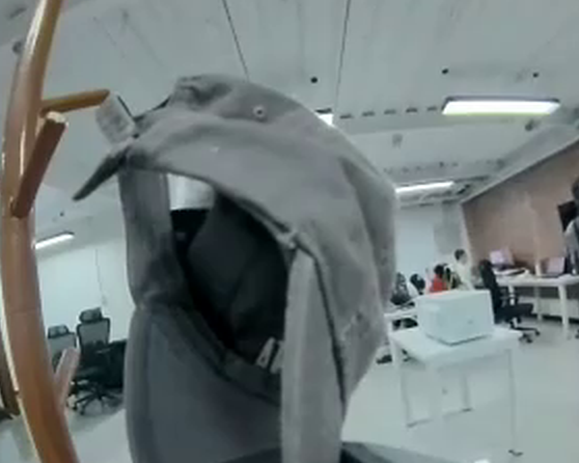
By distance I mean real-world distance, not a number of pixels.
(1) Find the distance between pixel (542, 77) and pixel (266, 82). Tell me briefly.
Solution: Somewhere around 2.61 meters.
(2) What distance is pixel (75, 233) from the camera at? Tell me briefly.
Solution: Maybe 3.83 meters.
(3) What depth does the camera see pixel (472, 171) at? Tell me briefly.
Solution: Close to 4.04 meters.
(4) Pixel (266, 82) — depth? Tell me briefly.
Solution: 2.44 meters.
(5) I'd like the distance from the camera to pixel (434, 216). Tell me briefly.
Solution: I'd estimate 4.14 meters.
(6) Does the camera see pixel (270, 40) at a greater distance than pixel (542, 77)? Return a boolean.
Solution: False
